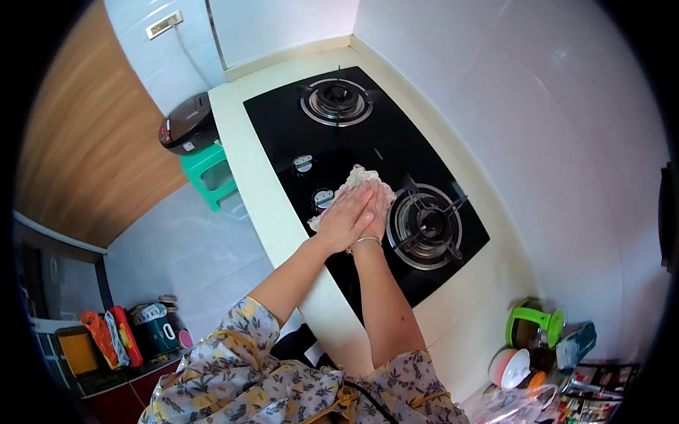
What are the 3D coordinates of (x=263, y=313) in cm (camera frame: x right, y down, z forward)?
(-12.1, 14.0, 28.2)

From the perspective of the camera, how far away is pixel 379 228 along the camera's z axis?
444 mm

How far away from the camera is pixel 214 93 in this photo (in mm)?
549

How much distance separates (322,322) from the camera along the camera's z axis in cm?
41.6

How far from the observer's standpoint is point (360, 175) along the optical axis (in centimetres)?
48.9

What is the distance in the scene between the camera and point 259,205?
46.7cm

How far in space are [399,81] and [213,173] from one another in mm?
1304

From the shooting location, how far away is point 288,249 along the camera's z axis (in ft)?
1.464

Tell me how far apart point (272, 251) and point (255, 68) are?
0.634 meters

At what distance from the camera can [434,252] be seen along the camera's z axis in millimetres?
490

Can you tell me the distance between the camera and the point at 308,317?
420 mm

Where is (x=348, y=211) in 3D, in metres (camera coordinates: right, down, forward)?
(0.006, -0.013, 0.422)

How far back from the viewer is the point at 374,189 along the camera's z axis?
0.487 metres

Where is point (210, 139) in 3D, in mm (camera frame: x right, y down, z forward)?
(-668, -391, 874)

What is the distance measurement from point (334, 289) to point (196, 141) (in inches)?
39.64

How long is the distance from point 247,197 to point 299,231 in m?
0.153
